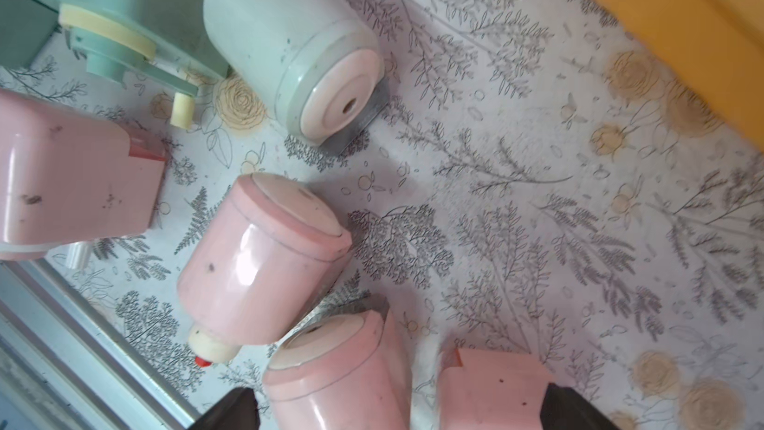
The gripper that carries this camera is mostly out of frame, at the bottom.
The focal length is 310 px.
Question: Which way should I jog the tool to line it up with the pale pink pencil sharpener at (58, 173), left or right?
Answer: left

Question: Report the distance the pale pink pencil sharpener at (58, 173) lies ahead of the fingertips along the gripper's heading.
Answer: 8.6 cm

